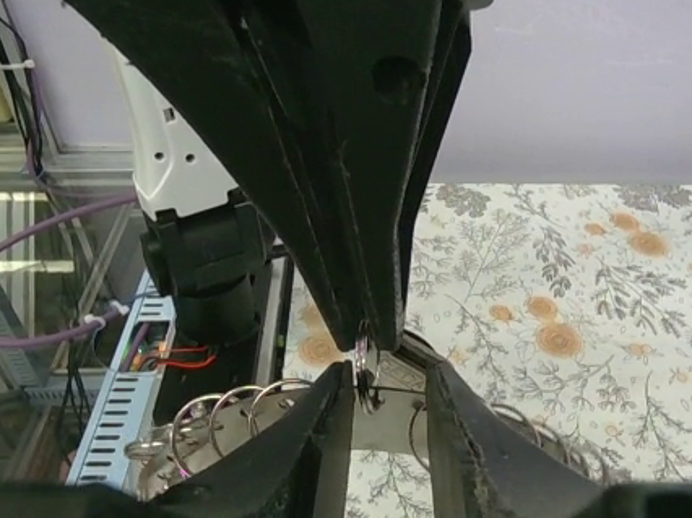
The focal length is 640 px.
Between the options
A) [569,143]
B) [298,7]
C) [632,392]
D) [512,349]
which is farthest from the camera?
[569,143]

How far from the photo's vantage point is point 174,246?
428 mm

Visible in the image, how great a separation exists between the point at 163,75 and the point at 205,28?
0.041 feet

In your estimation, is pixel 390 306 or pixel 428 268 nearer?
pixel 390 306

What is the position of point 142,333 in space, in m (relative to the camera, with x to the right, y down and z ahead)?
(-0.172, 0.064, 0.549)

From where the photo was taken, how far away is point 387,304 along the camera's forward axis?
0.139 m

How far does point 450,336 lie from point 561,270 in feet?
0.474

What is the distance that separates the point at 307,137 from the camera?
4.42 inches

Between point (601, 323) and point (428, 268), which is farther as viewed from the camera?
point (428, 268)

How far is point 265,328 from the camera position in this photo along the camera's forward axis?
54.5cm

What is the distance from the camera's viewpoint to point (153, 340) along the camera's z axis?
54.2 centimetres

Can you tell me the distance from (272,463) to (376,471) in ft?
1.225

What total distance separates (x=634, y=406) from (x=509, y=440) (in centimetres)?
43.8

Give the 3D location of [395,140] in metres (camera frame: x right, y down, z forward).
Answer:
(0.008, -0.020, 0.106)

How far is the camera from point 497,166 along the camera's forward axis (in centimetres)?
78.1

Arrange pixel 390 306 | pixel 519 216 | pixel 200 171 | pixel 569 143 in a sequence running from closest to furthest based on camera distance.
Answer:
pixel 390 306 < pixel 200 171 < pixel 519 216 < pixel 569 143

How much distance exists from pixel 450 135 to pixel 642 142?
235mm

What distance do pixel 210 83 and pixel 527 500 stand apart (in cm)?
7.4

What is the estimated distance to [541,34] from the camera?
679 millimetres

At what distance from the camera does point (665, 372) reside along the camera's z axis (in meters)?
0.497

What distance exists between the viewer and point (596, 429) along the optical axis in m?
0.458

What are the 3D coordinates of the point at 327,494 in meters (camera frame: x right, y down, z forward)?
(-0.003, 0.035, 0.094)

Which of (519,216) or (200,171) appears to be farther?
(519,216)
